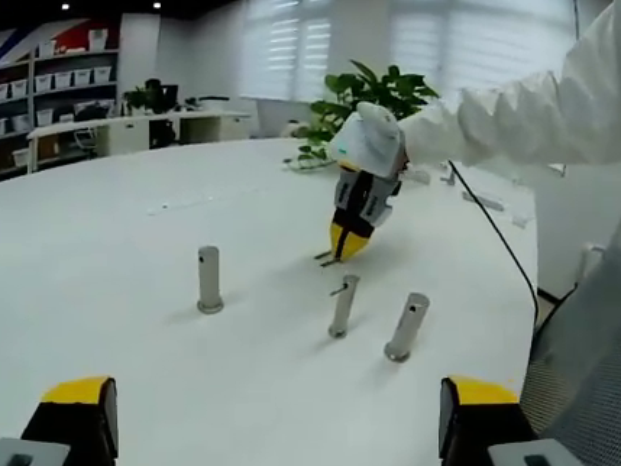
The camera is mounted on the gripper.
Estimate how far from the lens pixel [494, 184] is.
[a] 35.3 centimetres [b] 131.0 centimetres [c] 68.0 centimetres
b
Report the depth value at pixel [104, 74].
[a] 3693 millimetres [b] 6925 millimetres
a
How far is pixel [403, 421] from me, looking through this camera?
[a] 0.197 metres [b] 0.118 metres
a
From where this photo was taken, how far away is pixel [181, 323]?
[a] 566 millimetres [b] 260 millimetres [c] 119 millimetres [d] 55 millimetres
b
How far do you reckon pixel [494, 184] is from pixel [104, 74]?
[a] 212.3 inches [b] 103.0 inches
a
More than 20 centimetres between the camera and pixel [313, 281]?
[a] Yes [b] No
a
